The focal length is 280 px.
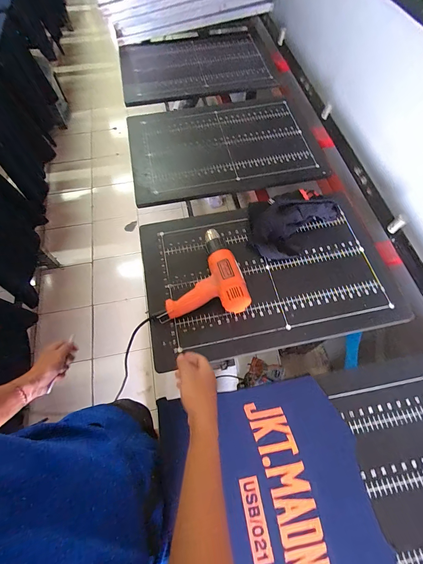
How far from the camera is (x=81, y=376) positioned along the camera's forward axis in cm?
158.3

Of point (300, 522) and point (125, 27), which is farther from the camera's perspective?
point (125, 27)

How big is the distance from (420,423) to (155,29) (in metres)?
1.739

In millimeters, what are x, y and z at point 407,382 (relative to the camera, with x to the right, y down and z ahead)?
(414, 212, 587)

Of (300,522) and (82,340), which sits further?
(82,340)

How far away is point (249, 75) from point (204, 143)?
1.434 ft

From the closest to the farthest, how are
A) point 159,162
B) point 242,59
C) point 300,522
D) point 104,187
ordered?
point 300,522
point 159,162
point 242,59
point 104,187

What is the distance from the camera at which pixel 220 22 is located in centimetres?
130.9

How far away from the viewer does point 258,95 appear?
1.137 meters

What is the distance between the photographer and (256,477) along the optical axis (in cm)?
51.4

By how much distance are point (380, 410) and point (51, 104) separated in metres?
2.804

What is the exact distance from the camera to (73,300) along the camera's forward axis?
1.731 meters

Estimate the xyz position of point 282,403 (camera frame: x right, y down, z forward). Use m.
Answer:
(0.144, 0.248, 0.566)

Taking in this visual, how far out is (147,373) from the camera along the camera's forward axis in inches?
58.20

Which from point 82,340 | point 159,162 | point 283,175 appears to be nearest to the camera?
point 283,175

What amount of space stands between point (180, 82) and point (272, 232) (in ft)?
2.801

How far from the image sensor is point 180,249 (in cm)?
74.7

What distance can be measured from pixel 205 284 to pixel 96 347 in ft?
4.049

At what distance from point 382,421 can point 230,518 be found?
343 millimetres

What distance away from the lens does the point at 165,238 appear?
767mm

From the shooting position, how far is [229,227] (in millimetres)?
777

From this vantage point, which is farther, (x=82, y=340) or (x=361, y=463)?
(x=82, y=340)

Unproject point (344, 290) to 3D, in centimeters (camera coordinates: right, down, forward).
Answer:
(32.5, 2.2, 67.8)
